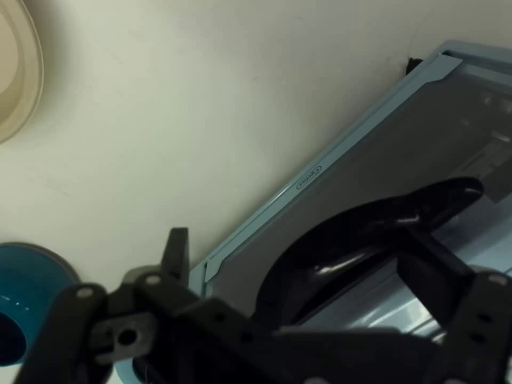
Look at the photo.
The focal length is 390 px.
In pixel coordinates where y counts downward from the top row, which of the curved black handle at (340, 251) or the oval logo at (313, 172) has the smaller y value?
the oval logo
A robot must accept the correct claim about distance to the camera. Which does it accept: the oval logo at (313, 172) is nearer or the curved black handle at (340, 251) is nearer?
the curved black handle is nearer
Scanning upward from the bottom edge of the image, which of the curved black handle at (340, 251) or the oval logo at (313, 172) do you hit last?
the oval logo
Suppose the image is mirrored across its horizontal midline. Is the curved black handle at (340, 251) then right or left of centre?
right
